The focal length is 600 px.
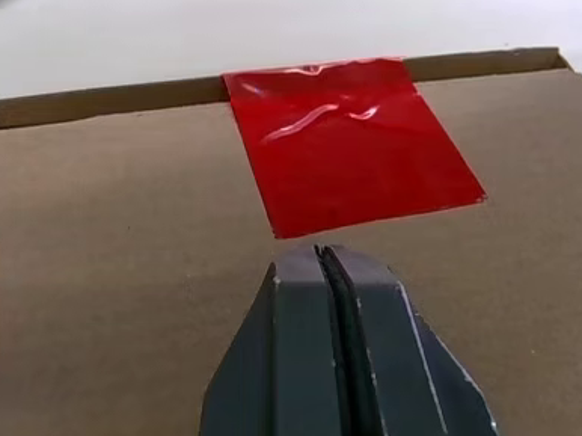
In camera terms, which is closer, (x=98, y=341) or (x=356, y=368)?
(x=356, y=368)

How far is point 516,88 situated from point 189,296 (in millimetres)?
99

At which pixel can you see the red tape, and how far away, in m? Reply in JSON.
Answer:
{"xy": [347, 157], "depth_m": 0.129}

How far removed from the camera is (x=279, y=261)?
9.0 centimetres

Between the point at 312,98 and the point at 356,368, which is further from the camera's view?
the point at 312,98

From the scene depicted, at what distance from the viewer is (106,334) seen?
0.319ft

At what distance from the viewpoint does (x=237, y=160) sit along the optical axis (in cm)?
12.5

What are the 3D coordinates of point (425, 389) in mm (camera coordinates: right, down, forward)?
(14, 18, 63)

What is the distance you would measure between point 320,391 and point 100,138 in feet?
0.274

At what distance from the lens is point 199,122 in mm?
131

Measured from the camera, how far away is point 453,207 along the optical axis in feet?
0.405

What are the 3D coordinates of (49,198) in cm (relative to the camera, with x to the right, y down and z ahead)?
(-4.6, -0.4, 11.2)

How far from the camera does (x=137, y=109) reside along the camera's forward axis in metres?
0.133

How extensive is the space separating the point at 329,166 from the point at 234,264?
0.108 feet

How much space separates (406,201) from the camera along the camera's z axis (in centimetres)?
12.3

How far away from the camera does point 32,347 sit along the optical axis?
94mm

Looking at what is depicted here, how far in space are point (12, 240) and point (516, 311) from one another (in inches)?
3.64

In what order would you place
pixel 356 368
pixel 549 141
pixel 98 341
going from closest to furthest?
1. pixel 356 368
2. pixel 98 341
3. pixel 549 141
